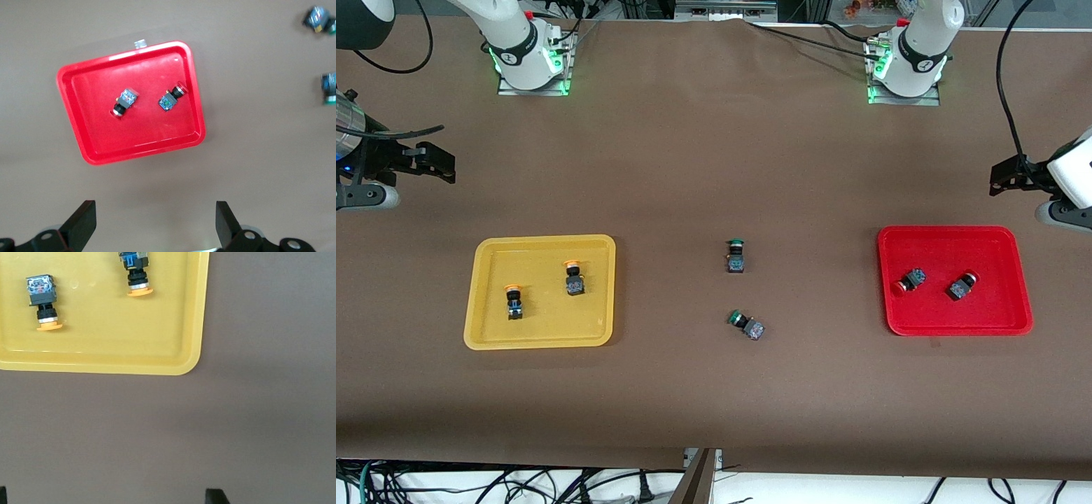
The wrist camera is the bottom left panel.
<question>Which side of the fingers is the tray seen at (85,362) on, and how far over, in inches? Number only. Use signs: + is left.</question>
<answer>2.3</answer>
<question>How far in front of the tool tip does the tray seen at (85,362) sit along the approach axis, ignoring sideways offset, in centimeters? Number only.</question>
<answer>36.8</answer>
